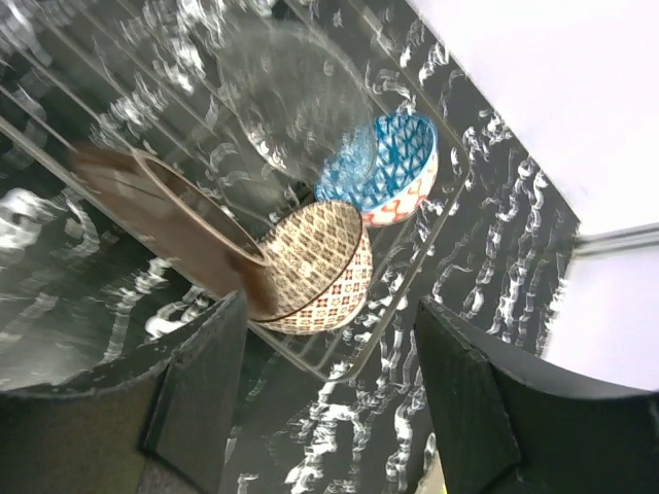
How much more must the gripper move forward for its fingers to be level with the blue patterned bowl seen at (396, 165) in inches? 8.8 in.
Is the blue patterned bowl seen at (396, 165) positioned to the left or right of the gripper in this frame? Right.
